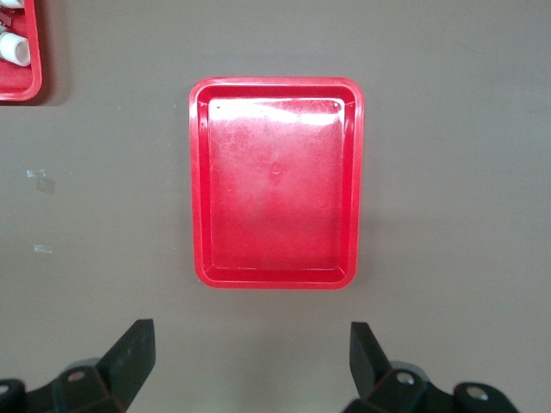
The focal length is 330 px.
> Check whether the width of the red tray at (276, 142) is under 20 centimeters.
no
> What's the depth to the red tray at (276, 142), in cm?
approximately 53.9 centimeters
